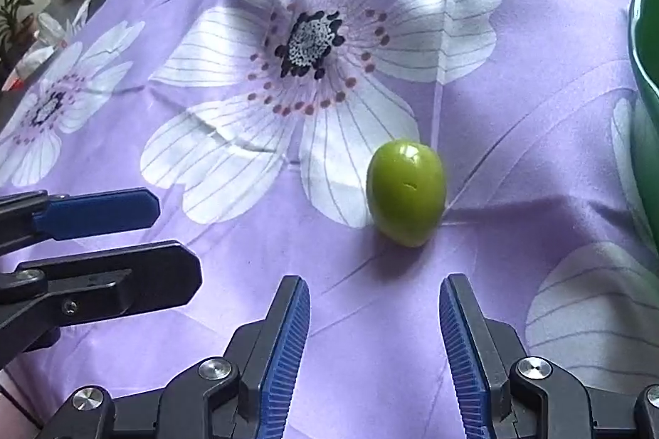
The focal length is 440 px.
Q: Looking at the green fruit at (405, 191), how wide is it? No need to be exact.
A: 3 cm.
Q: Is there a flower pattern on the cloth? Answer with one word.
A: Yes
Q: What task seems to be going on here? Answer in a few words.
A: Picking up a green fruit
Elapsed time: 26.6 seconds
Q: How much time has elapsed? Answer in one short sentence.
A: The elapsed time is 26.6 seconds.
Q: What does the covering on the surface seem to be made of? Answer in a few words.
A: Smooth printed fabric
